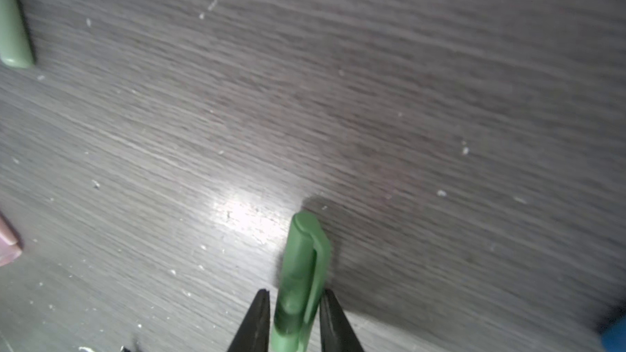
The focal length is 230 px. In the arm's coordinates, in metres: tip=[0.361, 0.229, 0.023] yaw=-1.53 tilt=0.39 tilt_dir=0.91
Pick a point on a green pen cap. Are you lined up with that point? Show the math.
Green pen cap: at (307, 254)
Where the gripper would land: (293, 300)
Error right in the picture: about 0.006 m
Error up in the picture: about 0.023 m
Picture right, in the arm's axes = (cos(yaw), sin(yaw)) = (cos(-1.53), sin(-1.53)) = (0.041, -0.999)
Picture up, in the arm's axes = (-sin(yaw), cos(yaw)) = (0.999, 0.041)
Move = error right * picture right + error up * picture up = 0.006 * (0.041, -0.999) + 0.023 * (0.999, 0.041) = (0.023, -0.005) m
Target = tip + move = (0.361, 0.229) + (0.023, -0.005) = (0.384, 0.224) m
Length of the move = sqrt(0.023^2 + (-0.005)^2) = 0.024 m
Lined up (within 0.02 m)? 0.024 >= 0.02, so no
